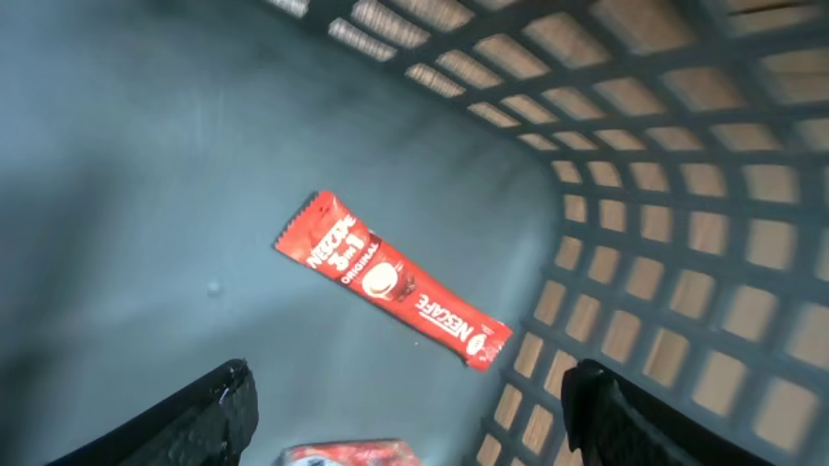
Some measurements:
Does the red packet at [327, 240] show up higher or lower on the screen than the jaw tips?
higher
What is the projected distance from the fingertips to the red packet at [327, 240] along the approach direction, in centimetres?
9.9 cm
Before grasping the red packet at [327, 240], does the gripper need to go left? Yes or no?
yes
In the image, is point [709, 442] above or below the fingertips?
below
